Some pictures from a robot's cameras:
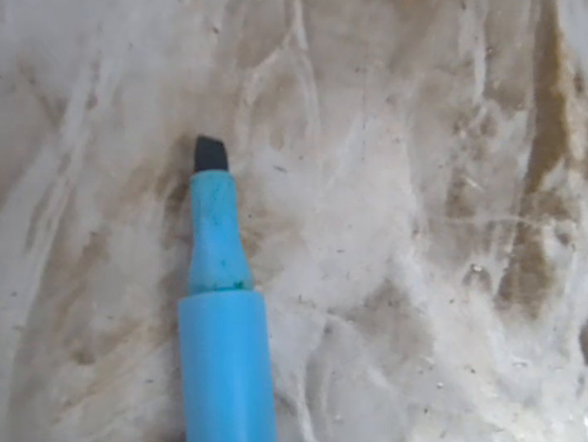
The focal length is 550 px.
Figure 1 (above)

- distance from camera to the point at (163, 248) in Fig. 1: 10.2 cm.
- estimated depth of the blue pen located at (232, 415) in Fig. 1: 8.4 cm.
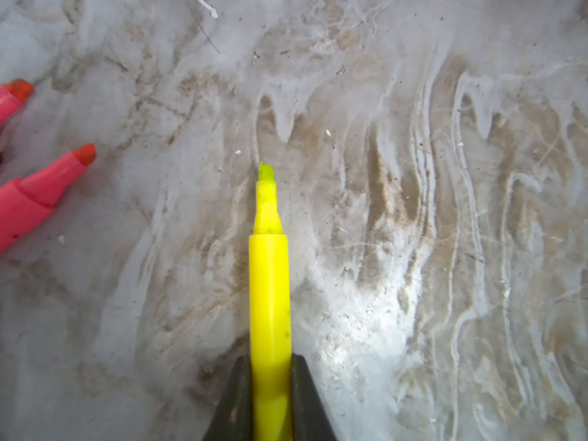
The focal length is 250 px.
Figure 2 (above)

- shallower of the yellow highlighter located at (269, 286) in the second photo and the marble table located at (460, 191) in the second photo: The yellow highlighter.
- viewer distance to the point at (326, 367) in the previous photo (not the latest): 10.2 cm.
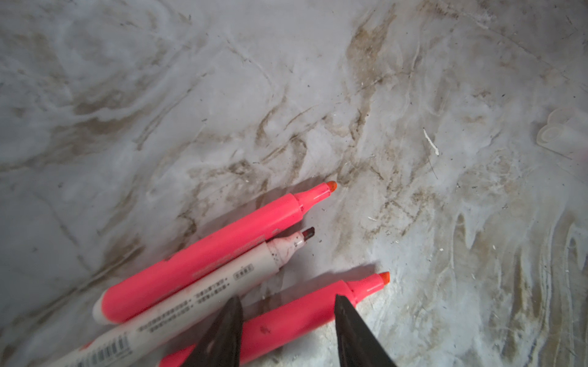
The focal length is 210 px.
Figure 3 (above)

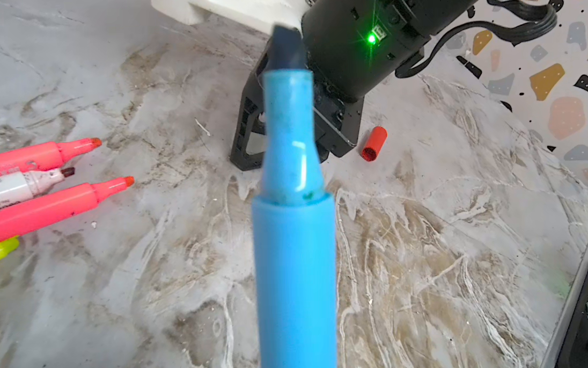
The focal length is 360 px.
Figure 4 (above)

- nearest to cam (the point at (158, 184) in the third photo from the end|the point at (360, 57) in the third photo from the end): The point at (158, 184) in the third photo from the end.
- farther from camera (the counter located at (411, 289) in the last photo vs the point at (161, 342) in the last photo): The counter located at (411, 289) in the last photo.
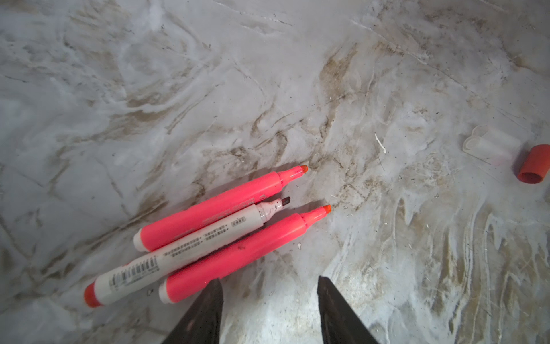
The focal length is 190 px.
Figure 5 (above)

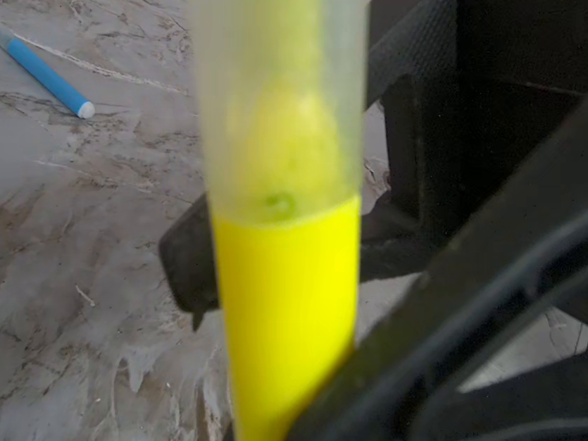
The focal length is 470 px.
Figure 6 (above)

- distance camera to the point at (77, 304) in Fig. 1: 9.7 cm.
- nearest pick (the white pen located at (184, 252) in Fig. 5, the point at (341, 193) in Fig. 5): The white pen located at (184, 252) in Fig. 5.
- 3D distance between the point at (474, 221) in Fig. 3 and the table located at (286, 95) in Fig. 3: 14.4 cm.
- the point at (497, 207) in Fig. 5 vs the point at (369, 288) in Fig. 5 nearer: The point at (369, 288) in Fig. 5.
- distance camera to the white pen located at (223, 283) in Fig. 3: 9.3 cm.
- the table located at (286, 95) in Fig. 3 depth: 12.4 cm.
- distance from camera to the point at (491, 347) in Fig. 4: 27.9 cm.
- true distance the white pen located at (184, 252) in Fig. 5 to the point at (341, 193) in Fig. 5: 12.1 cm.
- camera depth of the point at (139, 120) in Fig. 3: 10.9 cm.
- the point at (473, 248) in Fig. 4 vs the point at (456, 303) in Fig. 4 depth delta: 4.8 cm.
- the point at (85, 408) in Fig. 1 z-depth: 9.4 cm.
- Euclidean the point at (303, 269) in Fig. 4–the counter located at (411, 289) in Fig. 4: 24.7 cm.
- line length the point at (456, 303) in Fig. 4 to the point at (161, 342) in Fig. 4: 23.0 cm.
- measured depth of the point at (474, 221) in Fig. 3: 13.7 cm.
